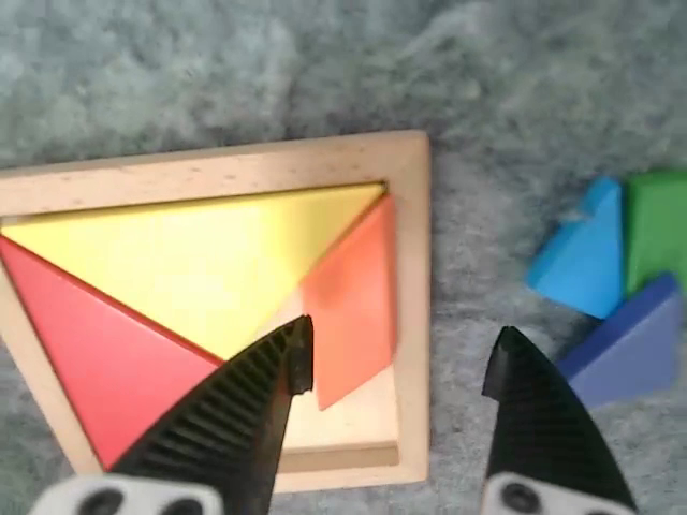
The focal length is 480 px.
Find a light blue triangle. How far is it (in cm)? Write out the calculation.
Location: (575, 273)
Edge pixels: (561, 226), (621, 271)
Size in pixels = √((621 − 561)² + (271 − 226)²) = 75 px
Real size ≈ 2.2 cm
Distance = focal length × real size / size in pixels = 480 × 2.2 / 75 = 14.1 cm
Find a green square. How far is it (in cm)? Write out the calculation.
Location: (657, 193)
Edge pixels: (655, 171), (655, 277)
Size in pixels = 277 − 171 = 106 px
Real size ≈ 3.0 cm
Distance = focal length × real size / size in pixels = 480 × 3.0 / 106 = 13.6 cm
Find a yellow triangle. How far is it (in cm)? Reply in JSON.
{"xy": [206, 267], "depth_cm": 13.1}
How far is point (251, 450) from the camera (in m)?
0.09
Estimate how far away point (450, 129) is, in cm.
12.1
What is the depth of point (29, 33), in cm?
11.0
